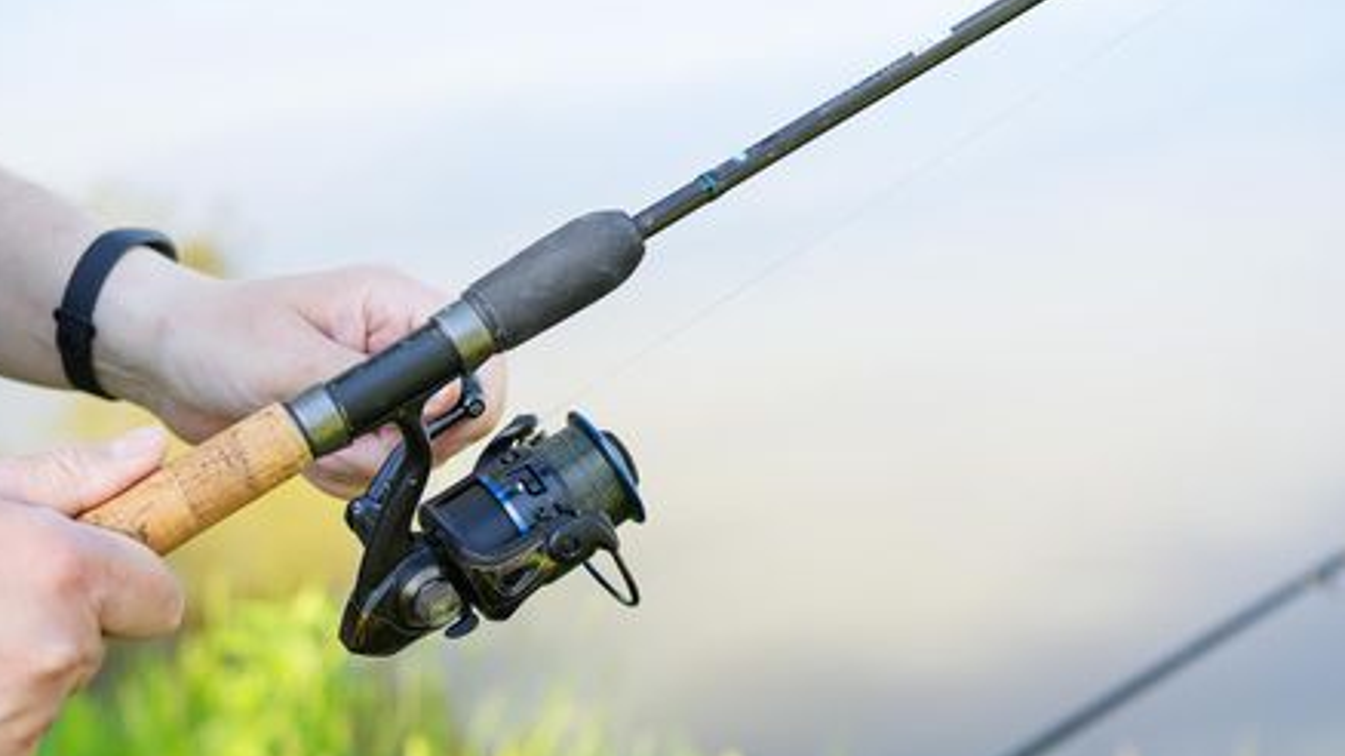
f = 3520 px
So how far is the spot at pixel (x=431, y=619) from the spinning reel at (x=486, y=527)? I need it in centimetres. roughly 3.9 centimetres
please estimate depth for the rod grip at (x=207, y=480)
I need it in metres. roughly 1.215 metres
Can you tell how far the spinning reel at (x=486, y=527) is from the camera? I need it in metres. roughly 1.273 metres
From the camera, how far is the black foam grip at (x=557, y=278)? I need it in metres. roughly 1.239 metres
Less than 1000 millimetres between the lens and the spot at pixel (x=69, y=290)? nope
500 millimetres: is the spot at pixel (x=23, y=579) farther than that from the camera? yep
